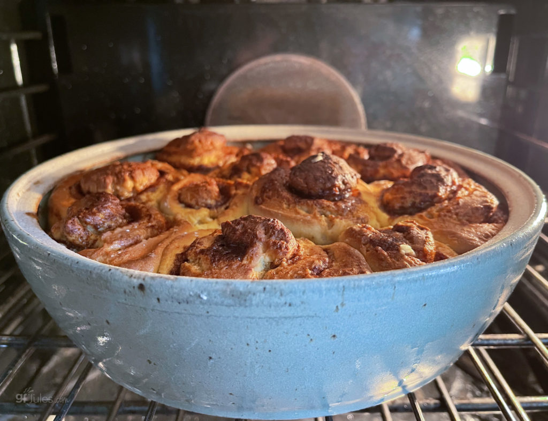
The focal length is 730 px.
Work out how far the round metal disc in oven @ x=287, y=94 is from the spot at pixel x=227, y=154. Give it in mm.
241 mm
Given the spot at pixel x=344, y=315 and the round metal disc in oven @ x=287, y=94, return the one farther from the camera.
The round metal disc in oven @ x=287, y=94
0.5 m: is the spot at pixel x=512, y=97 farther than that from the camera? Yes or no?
Yes
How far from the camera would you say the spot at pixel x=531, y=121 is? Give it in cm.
78.3 cm
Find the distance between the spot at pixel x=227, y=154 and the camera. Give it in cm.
61.2 cm
